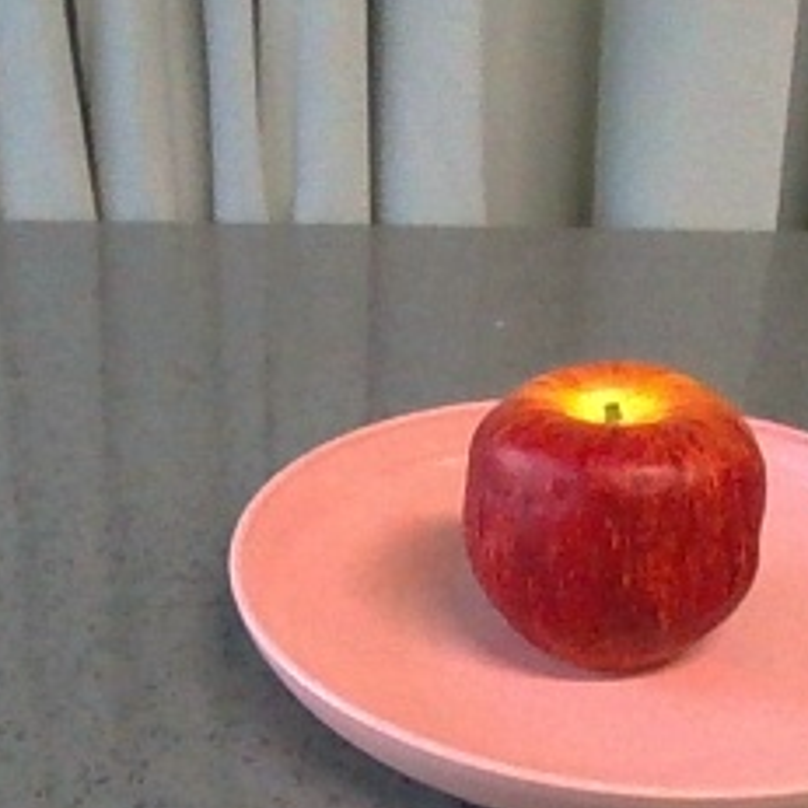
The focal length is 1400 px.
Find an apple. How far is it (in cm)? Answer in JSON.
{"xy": [613, 477], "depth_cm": 30.2}
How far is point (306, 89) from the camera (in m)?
0.685
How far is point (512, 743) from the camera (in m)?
0.315
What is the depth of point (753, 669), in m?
0.342
